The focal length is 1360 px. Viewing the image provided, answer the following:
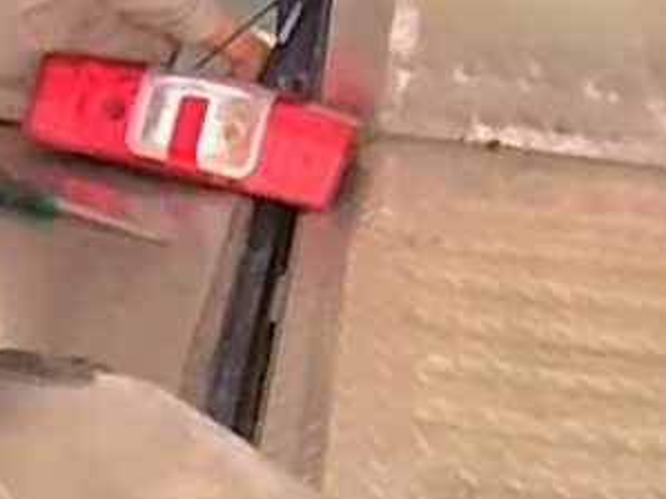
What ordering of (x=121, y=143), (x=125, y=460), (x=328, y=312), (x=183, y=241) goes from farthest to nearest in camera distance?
1. (x=121, y=143)
2. (x=183, y=241)
3. (x=328, y=312)
4. (x=125, y=460)

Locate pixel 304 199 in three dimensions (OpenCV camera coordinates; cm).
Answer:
(-3.6, -6.2, 166.5)

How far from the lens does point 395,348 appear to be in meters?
1.355

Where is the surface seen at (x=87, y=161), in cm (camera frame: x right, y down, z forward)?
(-30.1, -10.8, 165.9)

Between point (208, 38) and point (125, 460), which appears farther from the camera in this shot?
point (208, 38)

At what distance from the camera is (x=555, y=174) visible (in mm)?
1774

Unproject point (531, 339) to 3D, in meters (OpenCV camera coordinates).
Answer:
(0.206, 0.094, 1.425)

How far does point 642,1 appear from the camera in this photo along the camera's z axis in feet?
5.733

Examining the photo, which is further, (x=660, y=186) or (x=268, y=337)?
(x=660, y=186)

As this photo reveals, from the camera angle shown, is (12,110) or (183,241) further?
(12,110)

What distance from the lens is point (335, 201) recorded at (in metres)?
1.671

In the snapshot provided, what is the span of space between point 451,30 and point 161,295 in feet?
1.809

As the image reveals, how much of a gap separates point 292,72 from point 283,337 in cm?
46.8

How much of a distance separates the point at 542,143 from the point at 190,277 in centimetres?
55.9

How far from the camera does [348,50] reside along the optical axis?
1.793m

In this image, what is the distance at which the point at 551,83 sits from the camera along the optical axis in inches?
71.65

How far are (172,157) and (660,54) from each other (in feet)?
2.128

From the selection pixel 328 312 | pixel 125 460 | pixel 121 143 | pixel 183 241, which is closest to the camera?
pixel 125 460

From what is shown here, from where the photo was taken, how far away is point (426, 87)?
1834mm

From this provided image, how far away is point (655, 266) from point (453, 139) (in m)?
0.388

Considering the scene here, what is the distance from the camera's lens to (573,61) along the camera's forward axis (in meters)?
1.800

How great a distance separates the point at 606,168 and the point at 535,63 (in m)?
0.170

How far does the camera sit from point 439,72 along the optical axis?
5.987 feet
